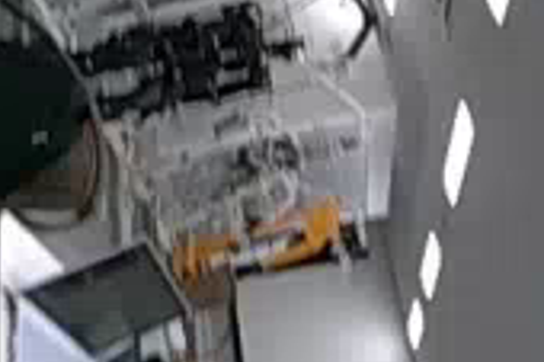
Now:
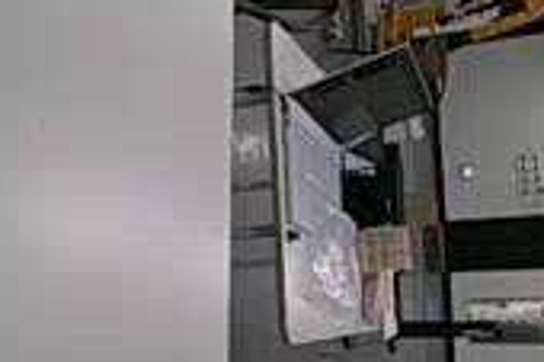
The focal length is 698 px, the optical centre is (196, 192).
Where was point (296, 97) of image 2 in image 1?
[29, 297]
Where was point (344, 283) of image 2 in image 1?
out of view
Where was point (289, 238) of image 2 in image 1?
out of view
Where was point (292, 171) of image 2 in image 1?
out of view
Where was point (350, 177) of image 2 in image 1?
out of view
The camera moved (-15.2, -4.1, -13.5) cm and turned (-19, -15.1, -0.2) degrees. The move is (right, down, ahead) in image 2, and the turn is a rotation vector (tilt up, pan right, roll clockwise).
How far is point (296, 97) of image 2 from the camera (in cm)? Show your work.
Match in image 1: (29, 297)
Lens distortion: small
With the camera's turn undone = (29, 297) rotated by (19, 15.1, 0.2) degrees = (217, 62)
Shift in x = 217 − 296 = -79 px
Pixels from centre = 217 − 196 = 21 px
Depth = (focal length × move right − pixels from centre × move ahead) ÷ shift = (698 × (-15.2) − 21 × (-13.5)) ÷ (-79) = (-10609.6 − (-283.5)) ÷ (-79) = -10326.1 ÷ (-79) = 130.7 cm
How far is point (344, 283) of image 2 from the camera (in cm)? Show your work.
Match in image 1: out of view, so can't triangulate
Estimated depth ≈ 148.6 cm
